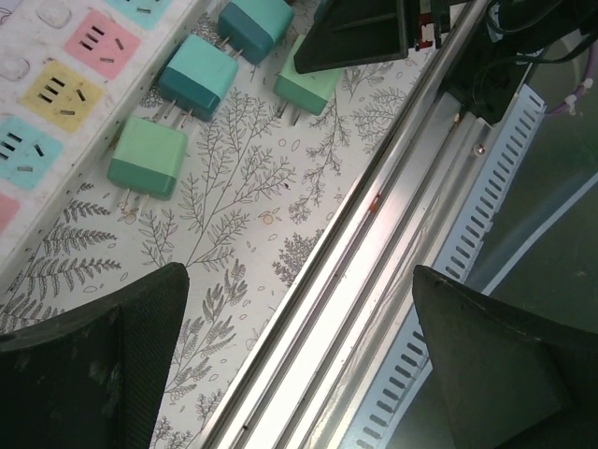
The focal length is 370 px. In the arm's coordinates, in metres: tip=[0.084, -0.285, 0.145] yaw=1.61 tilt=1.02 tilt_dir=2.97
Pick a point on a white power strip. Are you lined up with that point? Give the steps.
White power strip: pixel (38, 30)
Where the gripper would land if lowered straight down: (244, 269)
Offset right in the picture ≈ -0.133 m
Offset up in the picture ≈ 0.143 m
Picture right, in the arm's axes = (cos(yaw), sin(yaw)) = (cos(1.61), sin(1.61)) = (-0.039, 0.999)
Picture up, in the arm's axes = (-sin(yaw), cos(yaw)) = (-0.999, -0.039)
Move = offset right × picture right + offset up × picture up = -0.133 × (-0.039, 0.999) + 0.143 × (-0.999, -0.039) = (-0.138, -0.138) m
Target = tip + move = (0.084, -0.285) + (-0.138, -0.138) = (-0.054, -0.423) m
Length of the move = √((-0.138)² + (-0.138)²) = 0.195 m
Lined up (within 0.02 m)? 0.195 ≥ 0.02, so no
